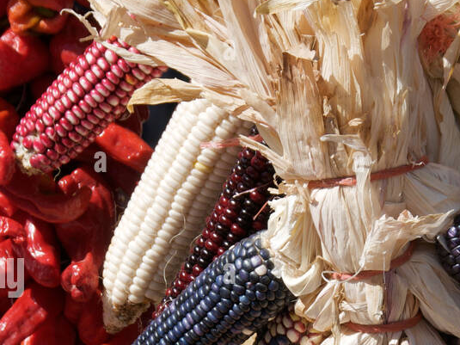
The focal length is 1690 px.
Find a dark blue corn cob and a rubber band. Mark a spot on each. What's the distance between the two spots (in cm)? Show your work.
Dark blue corn cob: at (183, 343), depth ≈ 68.1 cm
Rubber band: at (371, 175), depth ≈ 64.8 cm
Gap across the image ≈ 9.8 cm
Depth gap = 68.1 − 64.8 = 3.3 cm
Straight-line distance = √(gap across the image² + depth gap²) = √(9.8² + 3.3²) = 10.3 cm
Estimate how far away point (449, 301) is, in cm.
67.2
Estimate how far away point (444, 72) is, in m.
0.651
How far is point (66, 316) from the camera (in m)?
0.766
